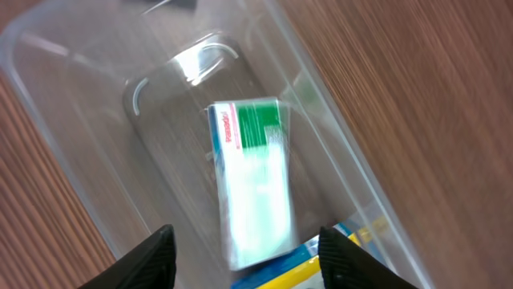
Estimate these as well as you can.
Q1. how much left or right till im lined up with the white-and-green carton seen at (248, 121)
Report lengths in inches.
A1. 0.2 left

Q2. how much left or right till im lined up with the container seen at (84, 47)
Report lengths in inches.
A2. 5.8 left

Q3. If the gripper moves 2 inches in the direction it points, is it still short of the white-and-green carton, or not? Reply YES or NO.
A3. YES

